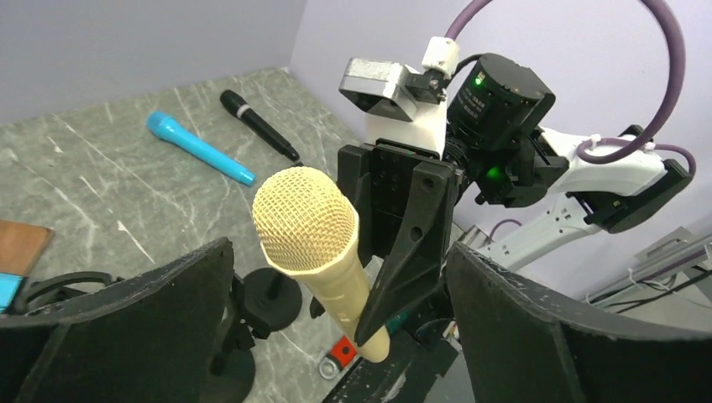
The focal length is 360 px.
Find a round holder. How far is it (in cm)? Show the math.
Pixel: (273, 293)
Edges: (248, 275), (296, 317)
Span in the image = √((296 − 248)² + (317 − 275)²) = 64 px
Actual span ≈ 10.8 cm
Depth = focal length × actual span ÷ span in the image = 360 × 10.8 ÷ 64 = 60.8 cm
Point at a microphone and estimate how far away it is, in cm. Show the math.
Pixel: (305, 216)
Edges: (294, 279), (357, 213)
Span in the image = √((357 − 294)² + (279 − 213)²) = 91 px
Actual span ≈ 4.3 cm
Depth = focal length × actual span ÷ span in the image = 360 × 4.3 ÷ 91 = 17.0 cm
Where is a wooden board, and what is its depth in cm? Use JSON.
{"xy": [25, 238], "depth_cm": 51.0}
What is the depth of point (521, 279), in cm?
10.2
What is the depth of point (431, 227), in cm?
24.0
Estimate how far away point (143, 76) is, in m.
0.752
